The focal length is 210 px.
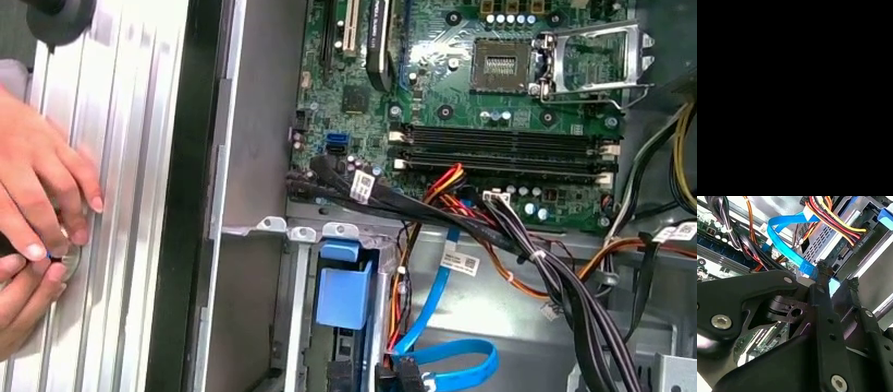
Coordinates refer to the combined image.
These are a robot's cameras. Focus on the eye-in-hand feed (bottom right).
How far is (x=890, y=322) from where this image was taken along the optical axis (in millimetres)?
214

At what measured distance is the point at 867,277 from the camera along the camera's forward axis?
0.279 metres

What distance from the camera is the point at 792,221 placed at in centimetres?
19.0

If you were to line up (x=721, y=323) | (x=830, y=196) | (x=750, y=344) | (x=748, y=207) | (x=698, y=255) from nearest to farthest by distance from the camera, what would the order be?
(x=721, y=323)
(x=830, y=196)
(x=748, y=207)
(x=698, y=255)
(x=750, y=344)

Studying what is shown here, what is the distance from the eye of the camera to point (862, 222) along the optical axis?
174 millimetres

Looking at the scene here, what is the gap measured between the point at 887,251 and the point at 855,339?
0.195m

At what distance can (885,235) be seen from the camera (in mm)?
178

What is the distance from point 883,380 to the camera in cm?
7.1

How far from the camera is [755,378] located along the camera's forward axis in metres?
0.063

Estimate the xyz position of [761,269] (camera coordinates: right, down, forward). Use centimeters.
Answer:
(-4.6, -3.4, 29.2)

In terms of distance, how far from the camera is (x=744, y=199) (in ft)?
0.909

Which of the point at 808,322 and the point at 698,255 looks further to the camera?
the point at 698,255

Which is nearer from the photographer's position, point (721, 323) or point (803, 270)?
point (721, 323)

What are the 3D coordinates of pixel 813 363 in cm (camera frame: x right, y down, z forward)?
(0.6, 2.4, 7.1)

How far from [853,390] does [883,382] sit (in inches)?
0.60

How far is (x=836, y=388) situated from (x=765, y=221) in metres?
0.295

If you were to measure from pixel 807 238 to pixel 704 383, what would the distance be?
220mm
